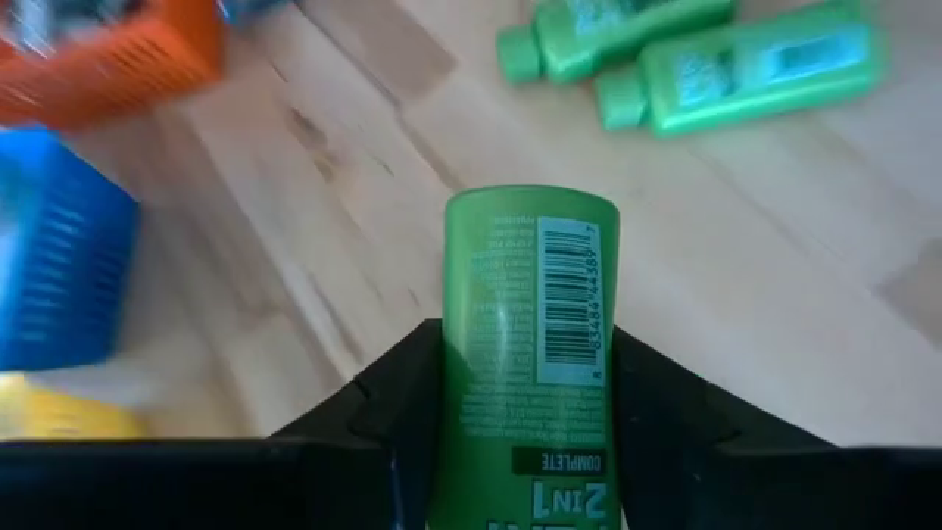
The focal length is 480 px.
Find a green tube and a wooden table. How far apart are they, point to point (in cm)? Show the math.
Green tube: at (529, 315), depth ≈ 8.1 cm
Wooden table: at (370, 221), depth ≈ 22.7 cm
Gap across the image ≈ 6.6 cm
Depth gap = 22.7 - 8.1 = 14.6 cm
Distance = sqrt(gap across the image^2 + depth gap^2) = sqrt(6.6^2 + 14.6^2) = 16.0 cm
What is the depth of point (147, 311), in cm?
24.5
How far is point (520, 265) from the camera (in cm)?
8.4
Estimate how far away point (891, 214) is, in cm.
17.6
